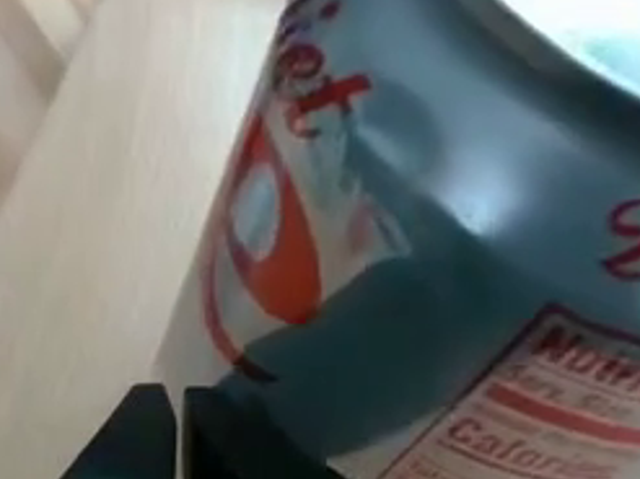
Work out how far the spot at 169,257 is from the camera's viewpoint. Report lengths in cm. 19.8 centimetres.
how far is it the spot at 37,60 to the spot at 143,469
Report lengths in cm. 40.1 centimetres.
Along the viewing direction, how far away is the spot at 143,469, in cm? 7.7 centimetres.
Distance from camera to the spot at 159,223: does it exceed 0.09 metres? Yes.
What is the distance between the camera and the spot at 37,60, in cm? 43.6 centimetres.
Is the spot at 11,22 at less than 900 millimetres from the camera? Yes.
